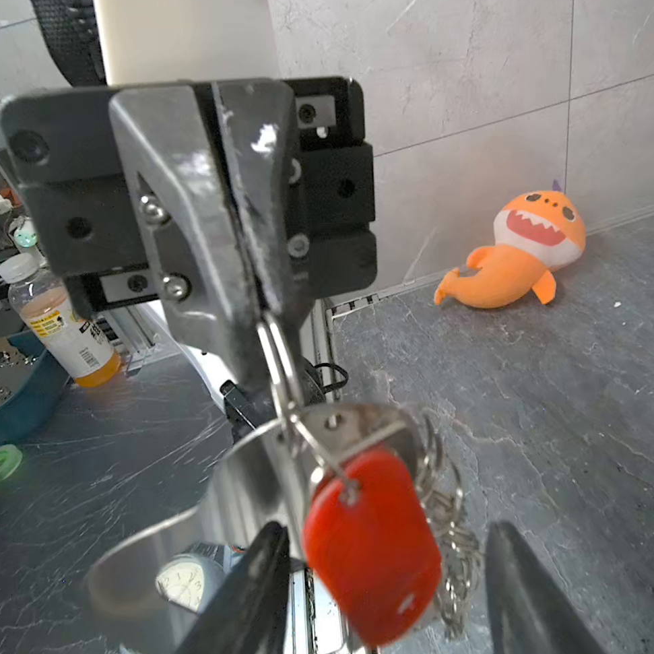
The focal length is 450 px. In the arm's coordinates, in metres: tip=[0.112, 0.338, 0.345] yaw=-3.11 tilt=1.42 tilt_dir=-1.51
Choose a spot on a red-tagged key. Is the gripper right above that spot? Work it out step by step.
Red-tagged key: pixel (365, 518)
Where the gripper would land: below the picture
Gap right in the picture ≈ 0.002 m
Gap up in the picture ≈ -0.009 m, ignoring height (the point only appears above the landing spot because of the viewpoint)
Picture right, in the arm's axes = (cos(yaw), sin(yaw)) = (cos(-3.11), sin(-3.11)) = (-1.000, -0.032)
Picture up, in the arm's axes = (-sin(yaw), cos(yaw)) = (0.032, -1.000)
Move = gap right × picture right + gap up × picture up = 0.002 × (-1.000, -0.032) + (-0.009) × (0.032, -1.000) = (-0.002, 0.009) m
New position = tip + move = (0.112, 0.338) + (-0.002, 0.009) = (0.110, 0.347) m
Length of the move = √((-0.002)² + 0.009²) = 0.009 m
Lined up (within 0.02 m)? 0.009 < 0.02, so yes
